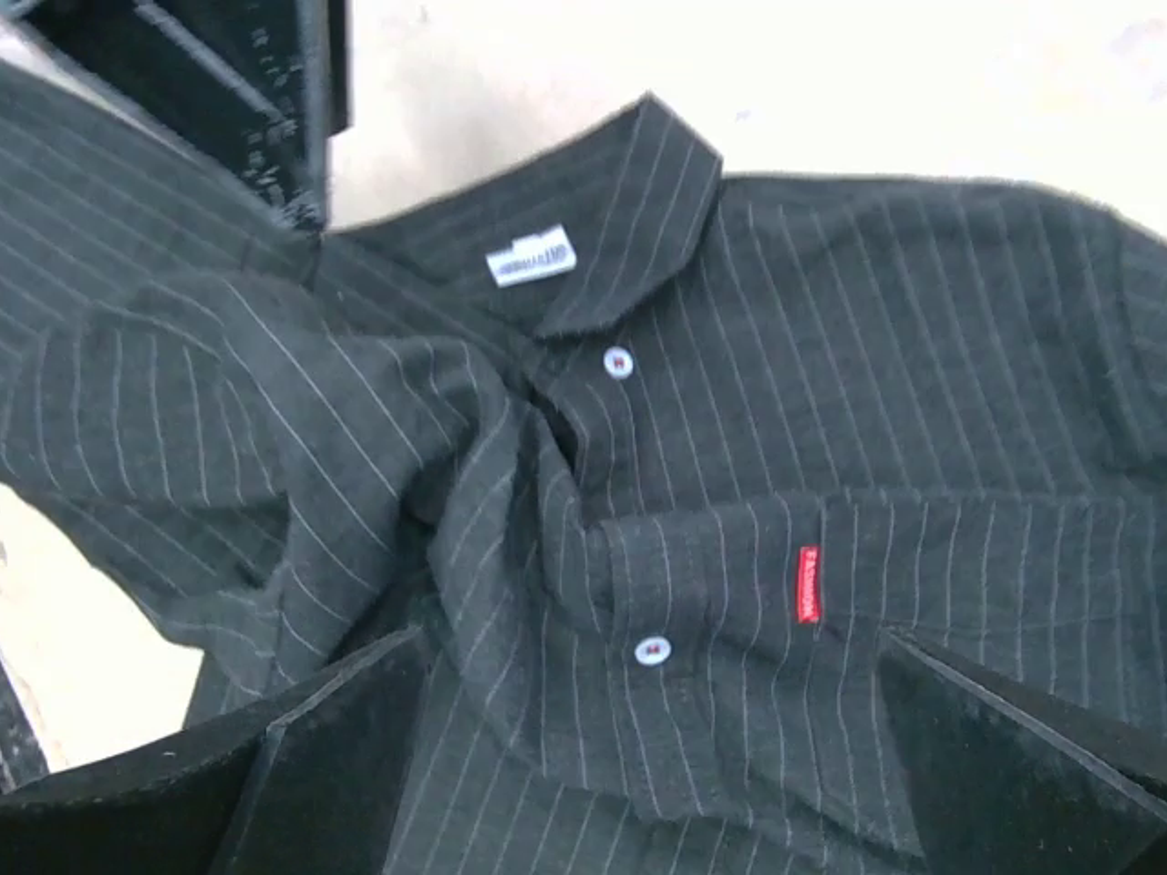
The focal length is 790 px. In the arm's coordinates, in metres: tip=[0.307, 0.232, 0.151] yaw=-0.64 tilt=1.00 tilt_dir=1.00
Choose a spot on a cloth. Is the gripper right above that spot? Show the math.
Cloth: at (872, 409)
Going straight down, the gripper lands at: (690, 650)
Error right in the image ≈ 0.065 m
Error up in the image ≈ 0.083 m
Image right, in the arm's axes = (cos(yaw), sin(yaw)) = (cos(-0.64), sin(-0.64)) = (0.802, -0.597)
Image up, in the arm's axes = (-sin(yaw), cos(yaw)) = (0.597, 0.802)
Move = error right · image right + error up · image up = 0.065 · (0.802, -0.597) + 0.083 · (0.597, 0.802) = (0.102, 0.028) m
Target = tip + move = (0.307, 0.232) + (0.102, 0.028) = (0.409, 0.260) m
Length of the move = √(0.102² + 0.028²) = 0.106 m
Lined up (within 0.02 m)? 0.106 ≥ 0.02, so no
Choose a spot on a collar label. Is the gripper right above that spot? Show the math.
Collar label: at (538, 256)
Going straight down, the gripper lands at: (690, 650)
Error right in the image ≈ -0.059 m
Error up in the image ≈ 0.152 m
Image right, in the arm's axes = (cos(yaw), sin(yaw)) = (cos(-0.64), sin(-0.64)) = (0.802, -0.597)
Image up, in the arm's axes = (-sin(yaw), cos(yaw)) = (0.597, 0.802)
Move = error right · image right + error up · image up = -0.059 · (0.802, -0.597) + 0.152 · (0.597, 0.802) = (0.043, 0.157) m
Target = tip + move = (0.307, 0.232) + (0.043, 0.157) = (0.350, 0.389) m
Length of the move = √(0.043² + 0.157²) = 0.163 m
Lined up (within 0.02 m)? 0.163 ≥ 0.02, so no
